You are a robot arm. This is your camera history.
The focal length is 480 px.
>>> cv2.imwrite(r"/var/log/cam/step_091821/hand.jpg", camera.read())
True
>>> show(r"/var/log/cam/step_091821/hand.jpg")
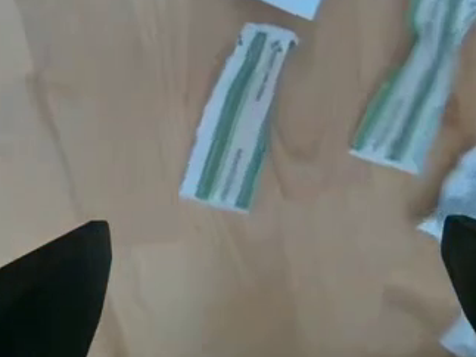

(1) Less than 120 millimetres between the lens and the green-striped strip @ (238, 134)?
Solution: no
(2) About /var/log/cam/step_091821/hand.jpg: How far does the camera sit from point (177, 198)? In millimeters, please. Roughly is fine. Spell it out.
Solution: two hundred twenty-eight millimetres
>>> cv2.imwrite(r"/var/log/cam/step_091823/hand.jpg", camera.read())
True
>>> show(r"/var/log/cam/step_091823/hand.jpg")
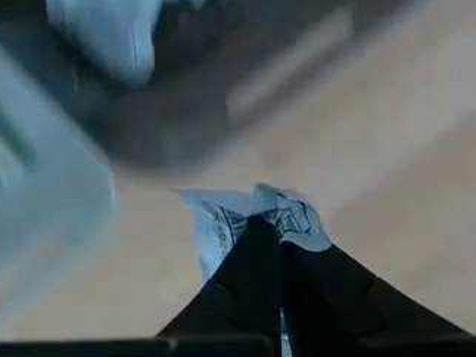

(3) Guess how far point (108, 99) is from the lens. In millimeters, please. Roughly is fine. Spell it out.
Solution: two hundred twenty-six millimetres
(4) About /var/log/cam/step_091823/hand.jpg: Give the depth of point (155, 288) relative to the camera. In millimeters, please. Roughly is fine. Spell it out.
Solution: two hundred eighty-one millimetres
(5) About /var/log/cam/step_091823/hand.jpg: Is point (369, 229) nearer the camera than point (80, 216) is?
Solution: no
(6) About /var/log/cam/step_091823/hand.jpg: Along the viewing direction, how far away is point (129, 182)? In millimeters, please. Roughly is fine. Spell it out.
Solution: two hundred forty-eight millimetres
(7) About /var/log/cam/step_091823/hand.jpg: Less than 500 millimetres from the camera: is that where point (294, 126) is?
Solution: yes
